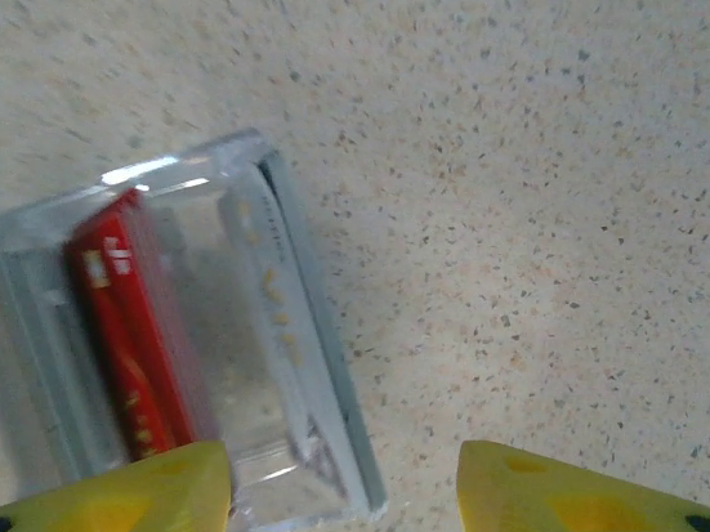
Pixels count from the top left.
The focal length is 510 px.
How far away from the viewer does the red credit card at <128, 338> sit? Tell me briefly.
137 mm, roughly.
Measure pixel <205, 308> to the pale credit card at <275, 296>, straight line. Tell me briefly.
~68 mm
please estimate depth for the pale credit card at <275, 296>
Answer in a sentence.
It's about 128 mm away.
At what distance from the camera does the tray at <327, 389> appear? Tell me briefly.
Roughly 119 mm from the viewpoint.
From pixel <284, 263>, how far is the tray at <327, 389>? Tell me briefly.
approx 32 mm
Depth ordering question: pixel <284, 263> in front of pixel <40, 22> relative to the camera? (Y/N)
Y.
pixel <205, 308> further than 400 mm from cam
(Y/N)
N.
Would you say pixel <530, 231> lies more than 300 mm from where the camera is? (Y/N)
N.
